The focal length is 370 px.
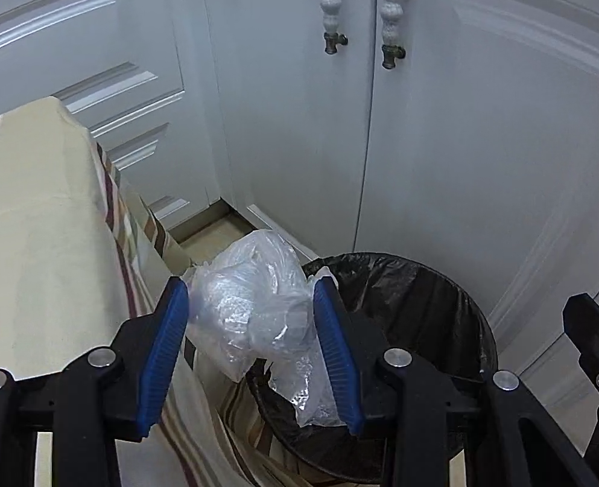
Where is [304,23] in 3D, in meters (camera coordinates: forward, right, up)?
(0.403, 0.012, 0.268)

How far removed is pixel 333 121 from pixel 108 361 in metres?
0.452

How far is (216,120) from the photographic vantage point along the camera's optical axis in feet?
2.342

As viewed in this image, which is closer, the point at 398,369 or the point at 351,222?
the point at 398,369

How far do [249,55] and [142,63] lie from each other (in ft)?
0.693

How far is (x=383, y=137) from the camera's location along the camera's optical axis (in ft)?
1.415

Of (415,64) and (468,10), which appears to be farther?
(415,64)

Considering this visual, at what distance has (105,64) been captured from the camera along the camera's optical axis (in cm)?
51.4

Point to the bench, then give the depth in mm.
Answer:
[22, 241], 170 mm

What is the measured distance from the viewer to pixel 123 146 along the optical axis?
64.0 centimetres

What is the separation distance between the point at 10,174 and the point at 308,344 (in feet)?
0.827

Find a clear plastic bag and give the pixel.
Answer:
(251, 306)

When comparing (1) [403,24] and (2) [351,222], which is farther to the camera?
(2) [351,222]

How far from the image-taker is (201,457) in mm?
180

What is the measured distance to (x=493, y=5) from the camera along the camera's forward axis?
0.241 m

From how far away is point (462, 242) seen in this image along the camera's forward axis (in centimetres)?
42.7

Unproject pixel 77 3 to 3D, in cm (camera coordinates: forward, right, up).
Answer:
(41.2, -33.9, 36.8)

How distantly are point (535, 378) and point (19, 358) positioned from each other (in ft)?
1.885

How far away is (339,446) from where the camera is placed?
13.45 inches
